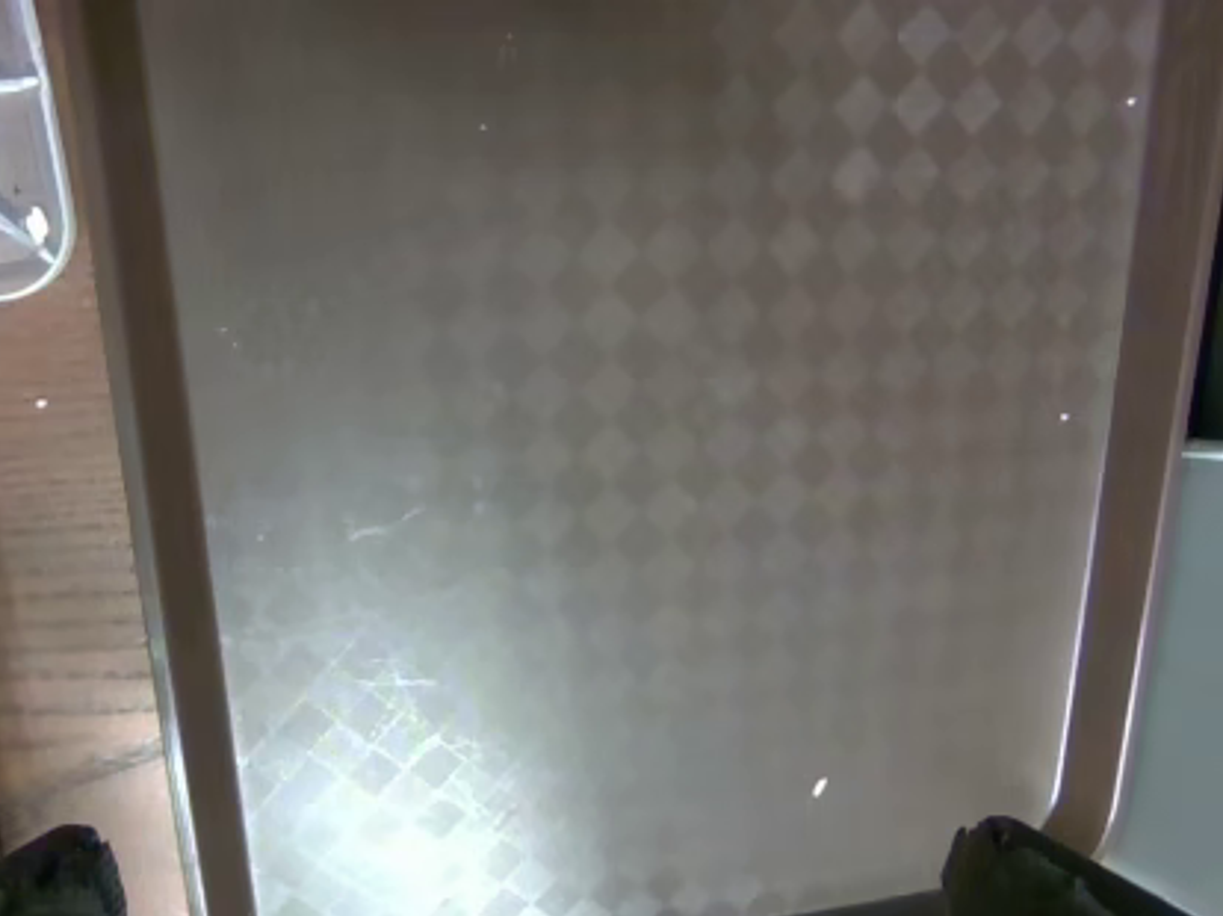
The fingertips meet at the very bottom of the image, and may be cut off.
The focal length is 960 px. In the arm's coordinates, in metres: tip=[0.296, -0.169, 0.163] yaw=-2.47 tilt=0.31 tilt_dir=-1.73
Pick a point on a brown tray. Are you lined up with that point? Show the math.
Brown tray: pixel (642, 305)
Where the gripper would land: (374, 505)
Offset right in the image ≈ 0.072 m
Offset up in the image ≈ 0.052 m
Image right, in the arm's axes = (cos(yaw), sin(yaw)) = (cos(-2.47), sin(-2.47)) = (-0.783, -0.622)
Image up, in the arm's axes = (-sin(yaw), cos(yaw)) = (0.622, -0.783)
Move = offset right · image right + offset up · image up = 0.072 · (-0.783, -0.622) + 0.052 · (0.622, -0.783) = (-0.024, -0.085) m
Goal = tip + move = (0.296, -0.169) + (-0.024, -0.085) = (0.272, -0.254) m
Distance to move = √((-0.024)² + (-0.085)²) = 0.088 m
Lined up (within 0.02 m)? 0.088 ≥ 0.02, so no
